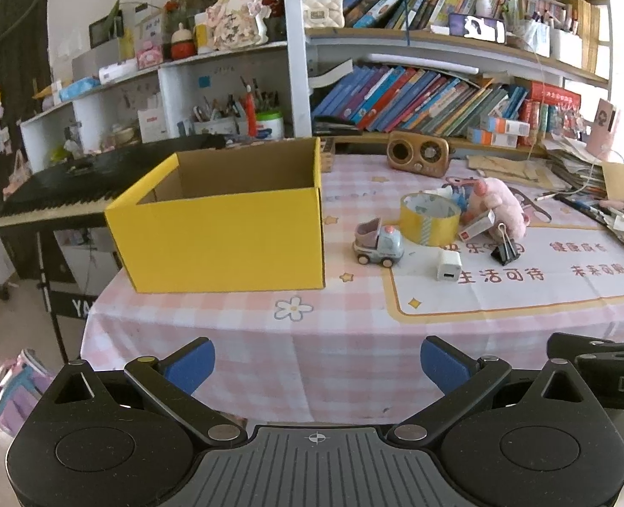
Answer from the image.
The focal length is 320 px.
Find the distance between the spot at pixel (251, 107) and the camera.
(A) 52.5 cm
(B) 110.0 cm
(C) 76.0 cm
C
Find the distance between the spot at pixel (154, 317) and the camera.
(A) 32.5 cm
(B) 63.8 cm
A
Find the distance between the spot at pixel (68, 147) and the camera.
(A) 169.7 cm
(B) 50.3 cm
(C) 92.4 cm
C
